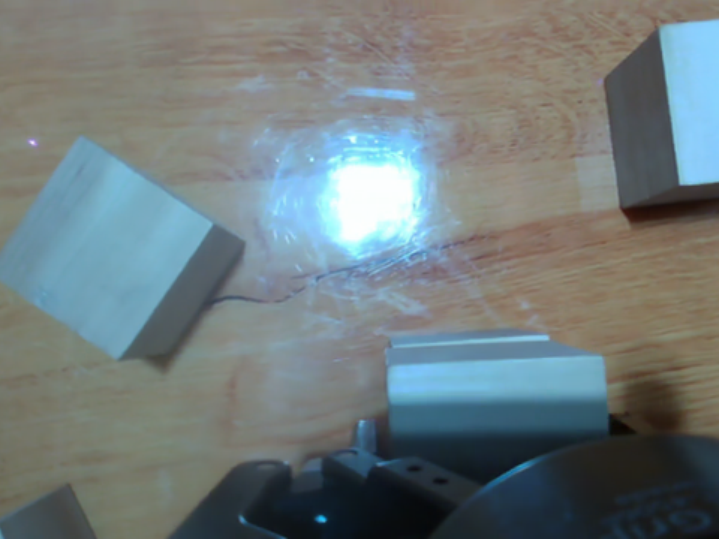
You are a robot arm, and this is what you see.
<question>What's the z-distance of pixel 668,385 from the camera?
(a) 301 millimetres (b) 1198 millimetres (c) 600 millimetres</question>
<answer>a</answer>
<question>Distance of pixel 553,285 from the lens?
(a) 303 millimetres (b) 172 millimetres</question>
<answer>a</answer>
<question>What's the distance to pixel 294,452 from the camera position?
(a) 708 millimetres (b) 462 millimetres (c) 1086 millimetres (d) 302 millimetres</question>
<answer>d</answer>
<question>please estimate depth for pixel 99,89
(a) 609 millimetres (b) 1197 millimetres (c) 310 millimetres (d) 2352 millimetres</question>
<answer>c</answer>
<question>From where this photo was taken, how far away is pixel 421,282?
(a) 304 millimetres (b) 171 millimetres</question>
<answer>a</answer>
